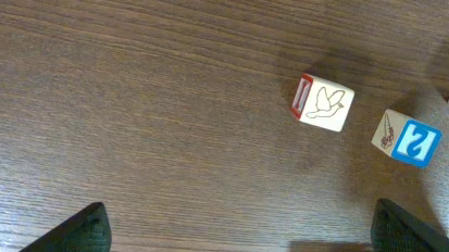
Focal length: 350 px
Current distance from fingertips to the bird drawing @ <327, 104>? Answer in meters.
Approx. 0.154 metres
